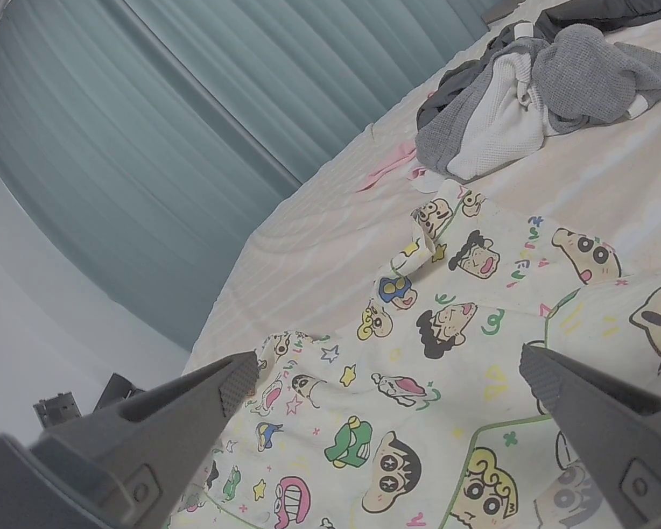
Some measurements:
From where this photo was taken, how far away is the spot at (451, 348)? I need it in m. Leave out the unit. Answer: 0.197
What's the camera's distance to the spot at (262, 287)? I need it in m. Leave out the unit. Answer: 0.658
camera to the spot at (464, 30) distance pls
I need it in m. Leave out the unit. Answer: 0.968
